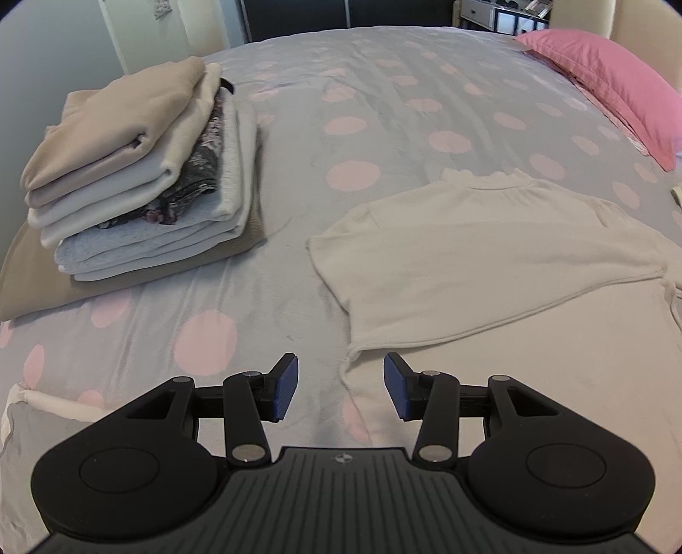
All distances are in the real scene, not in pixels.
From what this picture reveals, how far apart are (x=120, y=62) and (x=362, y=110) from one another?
2.309 m

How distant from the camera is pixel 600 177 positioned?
409mm

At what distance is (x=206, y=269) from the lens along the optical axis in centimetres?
34.2

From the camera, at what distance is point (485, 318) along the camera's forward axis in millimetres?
285

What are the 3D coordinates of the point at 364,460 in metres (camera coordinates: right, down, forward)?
(0.005, 0.036, 0.059)

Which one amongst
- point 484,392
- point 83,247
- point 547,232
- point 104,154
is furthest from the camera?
point 547,232

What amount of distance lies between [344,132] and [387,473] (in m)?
0.523

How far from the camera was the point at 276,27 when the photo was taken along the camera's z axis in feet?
5.420

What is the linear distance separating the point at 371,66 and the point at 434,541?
895 mm

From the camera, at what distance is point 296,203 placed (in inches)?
15.48

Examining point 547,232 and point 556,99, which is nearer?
point 547,232

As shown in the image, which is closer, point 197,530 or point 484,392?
point 197,530

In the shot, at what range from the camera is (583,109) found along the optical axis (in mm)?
572

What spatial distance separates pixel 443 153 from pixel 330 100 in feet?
0.921

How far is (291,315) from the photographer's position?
1.002 feet

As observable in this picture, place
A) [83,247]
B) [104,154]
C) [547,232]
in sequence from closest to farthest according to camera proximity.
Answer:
[104,154]
[83,247]
[547,232]

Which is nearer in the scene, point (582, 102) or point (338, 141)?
point (338, 141)

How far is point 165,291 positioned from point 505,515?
37.7 centimetres

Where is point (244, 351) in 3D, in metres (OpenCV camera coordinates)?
(-0.092, 0.063, 0.287)

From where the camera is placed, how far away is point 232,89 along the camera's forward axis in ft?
1.509

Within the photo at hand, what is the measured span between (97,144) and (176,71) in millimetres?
166

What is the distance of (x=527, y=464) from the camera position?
0.050 m

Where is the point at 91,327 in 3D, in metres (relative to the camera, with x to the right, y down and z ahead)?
(-0.322, 0.055, 0.313)
